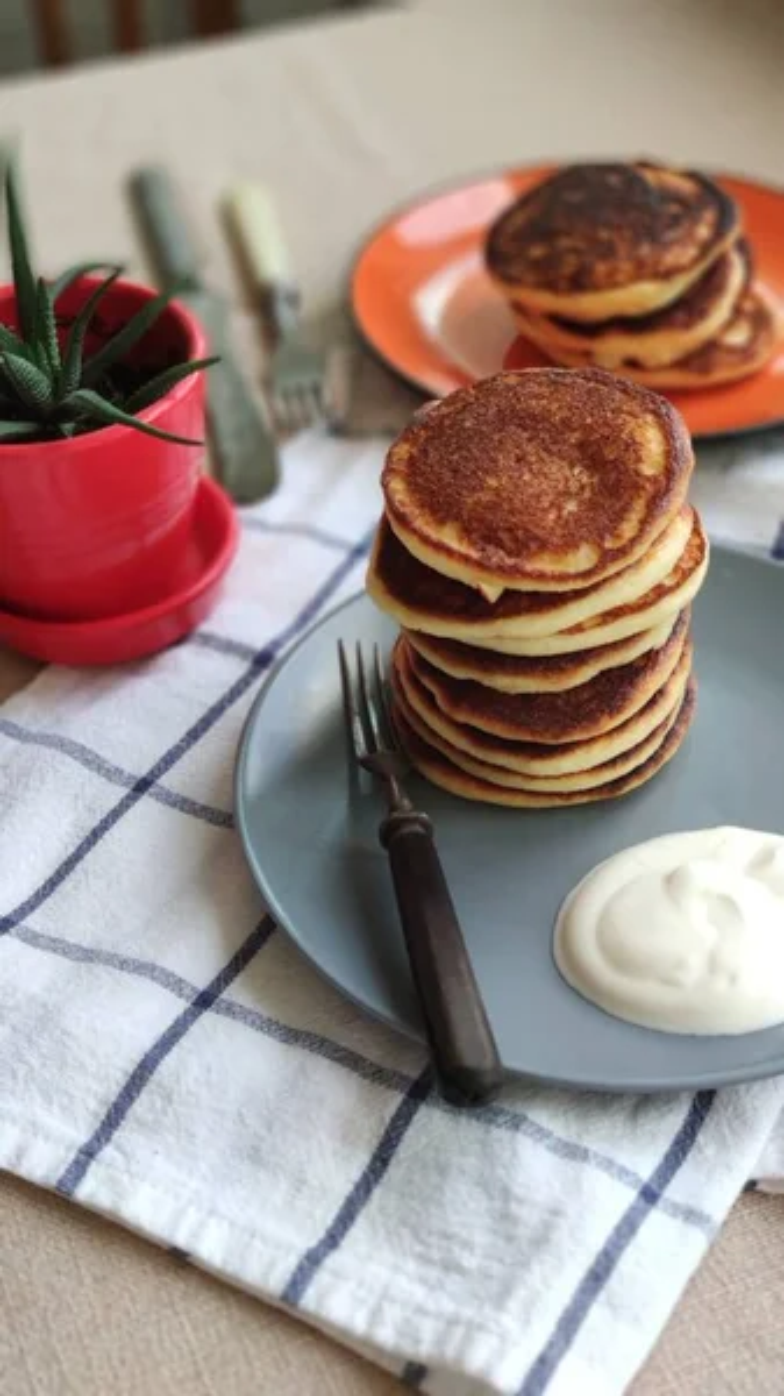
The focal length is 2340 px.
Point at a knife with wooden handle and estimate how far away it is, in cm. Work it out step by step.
Location: (212, 310)
Edge pixels: (147, 168), (261, 499)
Span in the image = √((261 - 147)² + (499 - 168)²) = 350 px
Physical span ≈ 12.7 cm
Depth = focal length × physical span / span in the image = 2340 × 12.7 / 350 = 84.9 cm
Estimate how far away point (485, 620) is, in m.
0.628
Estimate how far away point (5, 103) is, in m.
1.050
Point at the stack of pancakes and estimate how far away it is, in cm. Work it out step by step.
Location: (540, 587)
Edge pixels: (536, 801), (545, 368)
Span in the image = √((545 - 536)² + (801 - 368)²) = 433 px
Physical span ≈ 12.0 cm
Depth = focal length × physical span / span in the image = 2340 × 12.0 / 433 = 64.8 cm
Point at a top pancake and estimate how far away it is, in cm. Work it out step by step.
Location: (538, 480)
Edge pixels: (387, 506), (692, 452)
Span in the image = √((692 - 387)² + (506 - 452)²) = 310 px
Physical span ≈ 8.5 cm
Depth = focal length × physical span / span in the image = 2340 × 8.5 / 310 = 64.2 cm
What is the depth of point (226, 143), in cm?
103.2
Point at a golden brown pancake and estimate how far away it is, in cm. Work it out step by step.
Location: (517, 608)
Edge pixels: (378, 603), (696, 564)
Span in the image = √((696 - 378)² + (603 - 564)²) = 320 px
Physical span ≈ 8.7 cm
Depth = focal length × physical span / span in the image = 2340 × 8.7 / 320 = 63.6 cm
